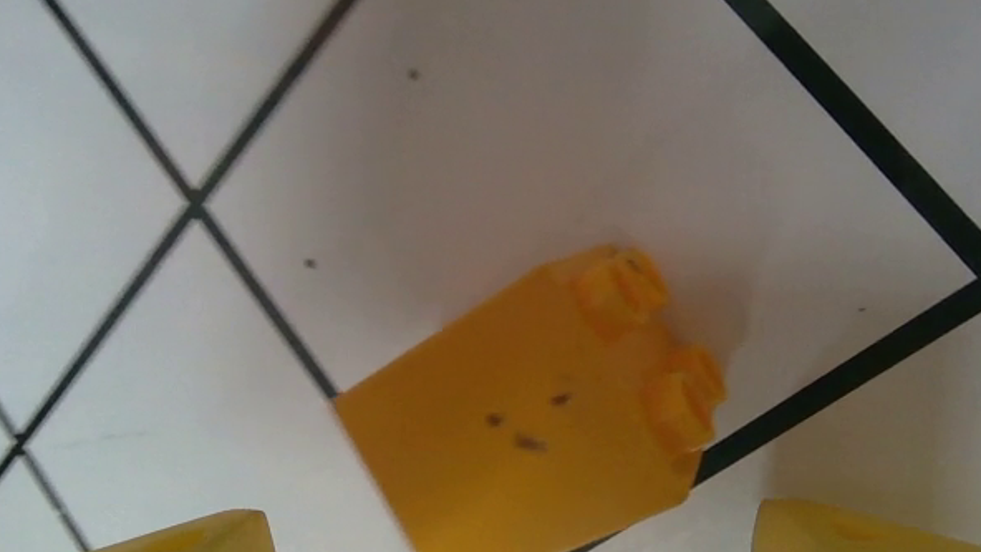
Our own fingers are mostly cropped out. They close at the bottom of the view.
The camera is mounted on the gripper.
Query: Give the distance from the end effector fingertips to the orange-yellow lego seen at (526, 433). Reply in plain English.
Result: roughly 22 mm
